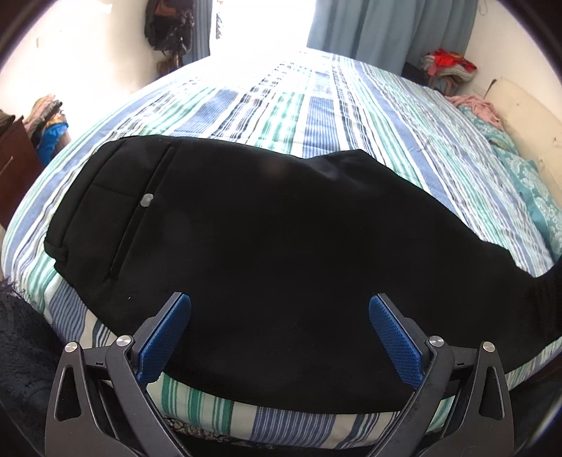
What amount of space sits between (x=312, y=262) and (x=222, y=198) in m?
0.080

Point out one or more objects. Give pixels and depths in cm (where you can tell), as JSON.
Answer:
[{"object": "teal pillows", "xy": [527, 183]}, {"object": "pale button", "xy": [146, 200], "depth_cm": 14.3}, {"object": "dark cabinet", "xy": [14, 165]}, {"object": "striped bed", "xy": [316, 116], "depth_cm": 35.8}]

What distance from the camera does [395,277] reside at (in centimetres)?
15.9

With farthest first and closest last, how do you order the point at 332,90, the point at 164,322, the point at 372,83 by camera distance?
the point at 372,83
the point at 332,90
the point at 164,322

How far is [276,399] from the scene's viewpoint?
0.103m

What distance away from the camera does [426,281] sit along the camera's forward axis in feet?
0.529

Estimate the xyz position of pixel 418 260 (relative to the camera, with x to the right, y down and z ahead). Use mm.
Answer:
(130, 25, 170)

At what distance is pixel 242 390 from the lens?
0.104 meters

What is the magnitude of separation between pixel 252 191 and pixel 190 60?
8.310ft

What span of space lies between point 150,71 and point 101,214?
2.415 m

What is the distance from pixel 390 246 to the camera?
173 mm

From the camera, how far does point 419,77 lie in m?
1.364

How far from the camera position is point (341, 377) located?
11.3cm

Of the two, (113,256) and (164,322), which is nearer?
(164,322)

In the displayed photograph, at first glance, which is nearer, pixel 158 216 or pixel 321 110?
pixel 158 216

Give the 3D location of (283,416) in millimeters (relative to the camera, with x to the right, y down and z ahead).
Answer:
(4, 116, 101)

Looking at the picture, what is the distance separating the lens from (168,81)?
468 millimetres

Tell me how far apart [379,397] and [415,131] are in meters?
0.575
